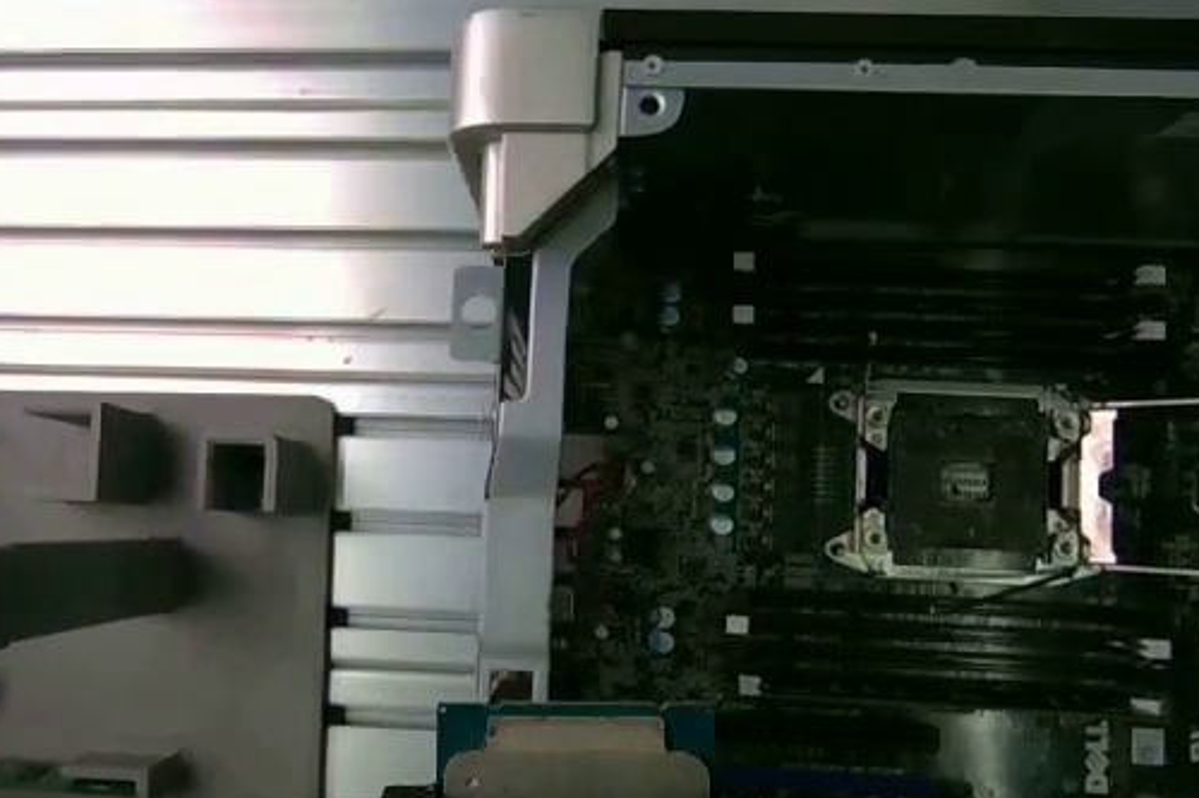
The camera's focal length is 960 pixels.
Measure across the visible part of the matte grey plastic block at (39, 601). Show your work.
True size: about 2.8 cm
Edges: (38, 542), (40, 635)
Size in the image = sqrt((40 - 38)^2 + (635 - 542)^2) = 93 px
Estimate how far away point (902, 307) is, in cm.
36.4
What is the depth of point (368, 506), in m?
0.397
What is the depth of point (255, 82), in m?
0.414
